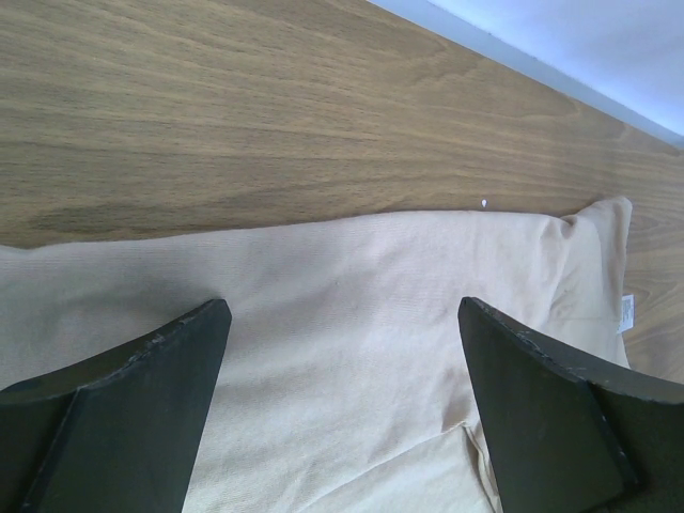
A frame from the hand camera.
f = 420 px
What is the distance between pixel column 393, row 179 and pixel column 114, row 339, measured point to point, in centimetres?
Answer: Approximately 14.4 centimetres.
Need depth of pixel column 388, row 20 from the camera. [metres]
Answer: Approximately 0.219 metres.
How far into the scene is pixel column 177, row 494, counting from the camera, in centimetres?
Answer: Approximately 10.6 centimetres.
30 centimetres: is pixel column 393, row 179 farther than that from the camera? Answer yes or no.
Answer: No.
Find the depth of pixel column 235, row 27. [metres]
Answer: Approximately 0.165 metres.
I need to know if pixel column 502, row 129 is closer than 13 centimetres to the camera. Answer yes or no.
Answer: No.
